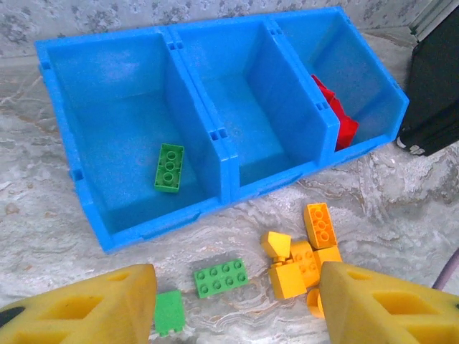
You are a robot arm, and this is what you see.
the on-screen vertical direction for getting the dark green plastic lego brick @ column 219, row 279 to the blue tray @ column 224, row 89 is up
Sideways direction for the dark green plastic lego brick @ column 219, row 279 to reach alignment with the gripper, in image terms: right.
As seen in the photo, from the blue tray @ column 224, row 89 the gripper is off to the right.
